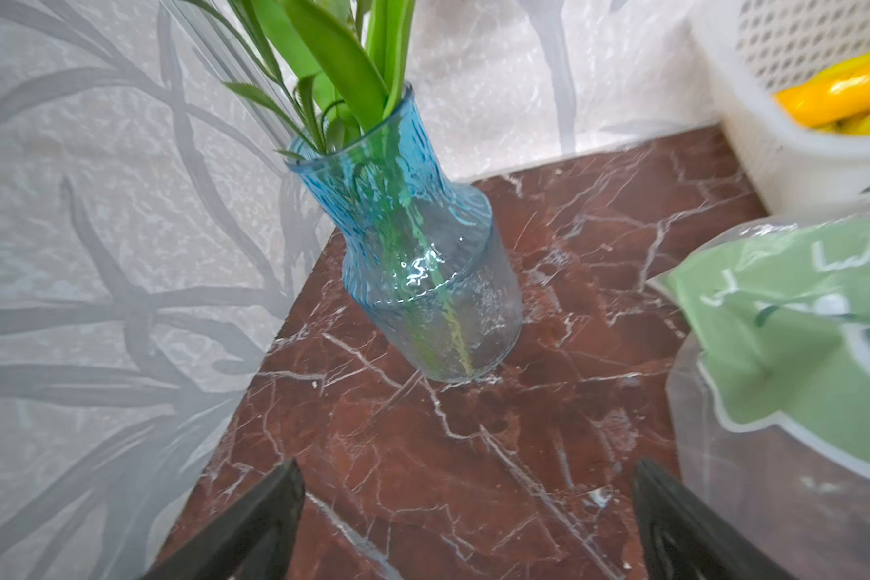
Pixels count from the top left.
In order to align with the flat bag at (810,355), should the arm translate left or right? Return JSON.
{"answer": "right"}

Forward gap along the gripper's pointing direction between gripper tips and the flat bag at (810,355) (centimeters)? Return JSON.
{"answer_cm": 6.7}

